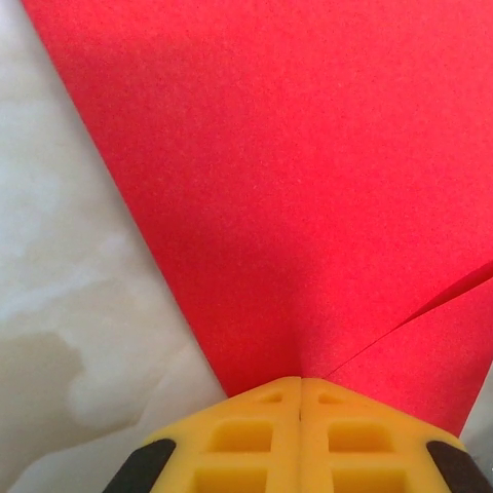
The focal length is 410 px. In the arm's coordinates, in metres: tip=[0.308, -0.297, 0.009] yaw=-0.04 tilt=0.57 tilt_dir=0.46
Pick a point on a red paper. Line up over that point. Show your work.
Red paper: pixel (314, 156)
Going straight down, the gripper lands at: (299, 395)
Error right in the image ≈ 0.002 m
Error up in the image ≈ 0.054 m
Image right, in the arm's axes = (cos(yaw), sin(yaw)) = (cos(-0.04), sin(-0.04)) = (0.999, -0.040)
Image up, in the arm's axes = (-sin(yaw), cos(yaw)) = (0.040, 0.999)
Move = error right × image right + error up × image up = 0.002 × (0.999, -0.040) + 0.054 × (0.040, 0.999) = (0.004, 0.054) m
Goal = tip + move = (0.308, -0.297) + (0.004, 0.054) = (0.312, -0.243) m
Distance to move = √(0.004² + 0.054²) = 0.054 m
Lined up already (within 0.02 m)? 0.054 ≥ 0.02, so no
